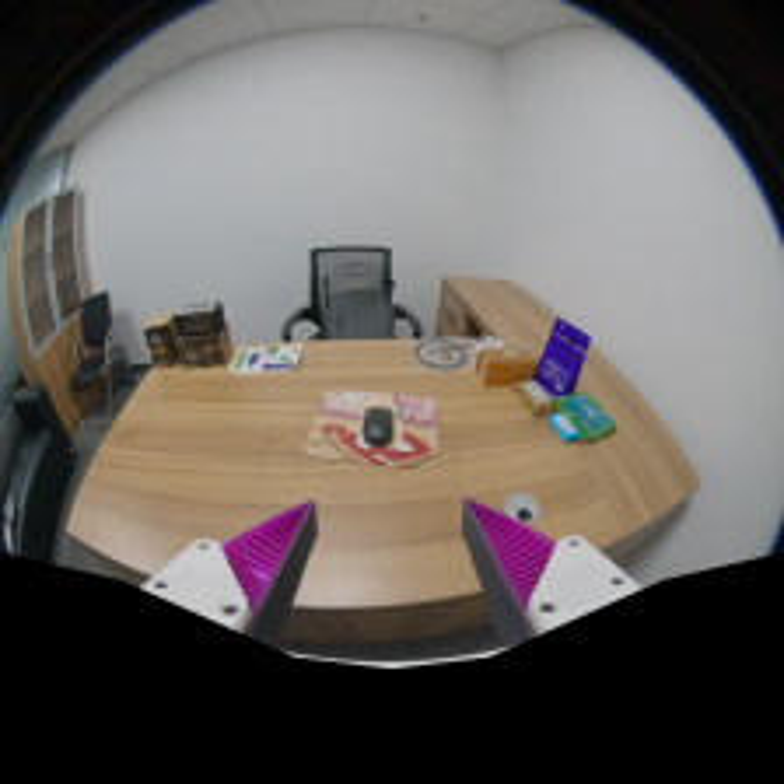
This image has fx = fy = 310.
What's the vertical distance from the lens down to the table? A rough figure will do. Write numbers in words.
forty-four centimetres

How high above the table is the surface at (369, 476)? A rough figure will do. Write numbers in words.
zero centimetres

